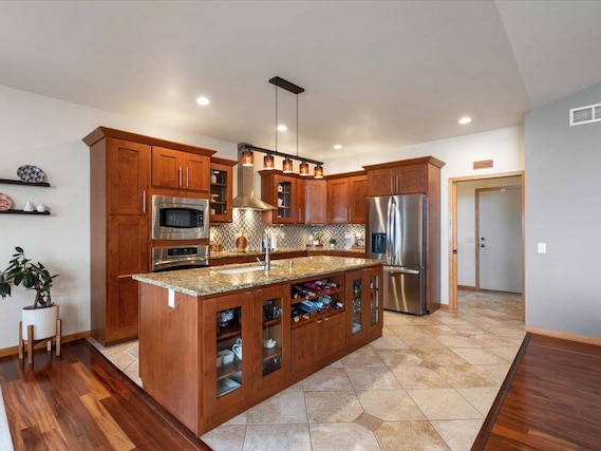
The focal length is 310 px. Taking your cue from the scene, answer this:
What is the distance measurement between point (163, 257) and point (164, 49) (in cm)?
228

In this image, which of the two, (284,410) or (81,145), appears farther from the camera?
(81,145)

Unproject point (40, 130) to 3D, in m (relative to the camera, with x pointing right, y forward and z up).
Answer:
(-2.86, 3.41, 1.05)

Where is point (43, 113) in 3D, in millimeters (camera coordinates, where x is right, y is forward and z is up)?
(-2842, 3429, 1240)

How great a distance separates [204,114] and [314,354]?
312 cm

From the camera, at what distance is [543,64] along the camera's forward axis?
2907 mm

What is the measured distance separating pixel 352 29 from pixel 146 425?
312 cm

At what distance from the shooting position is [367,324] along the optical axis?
3472mm

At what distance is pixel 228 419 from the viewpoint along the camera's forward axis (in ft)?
6.90

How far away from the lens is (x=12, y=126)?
127 inches

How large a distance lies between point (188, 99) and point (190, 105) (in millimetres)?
155

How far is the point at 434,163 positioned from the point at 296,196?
2.54 meters

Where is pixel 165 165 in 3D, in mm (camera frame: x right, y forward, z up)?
(-1655, 3808, 738)

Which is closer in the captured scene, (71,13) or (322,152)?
(71,13)

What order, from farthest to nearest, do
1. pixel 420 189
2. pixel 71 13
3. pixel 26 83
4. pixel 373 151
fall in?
1. pixel 373 151
2. pixel 420 189
3. pixel 26 83
4. pixel 71 13

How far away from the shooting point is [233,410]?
2.14 m

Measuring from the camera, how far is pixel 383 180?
5.15 m

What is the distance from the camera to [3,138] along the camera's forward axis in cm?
319

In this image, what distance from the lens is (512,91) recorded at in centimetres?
337

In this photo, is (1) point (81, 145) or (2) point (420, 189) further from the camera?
(2) point (420, 189)

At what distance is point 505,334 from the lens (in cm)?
391

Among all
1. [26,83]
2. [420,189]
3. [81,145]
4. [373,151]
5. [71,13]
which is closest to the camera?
[71,13]

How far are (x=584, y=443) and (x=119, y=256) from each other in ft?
13.7
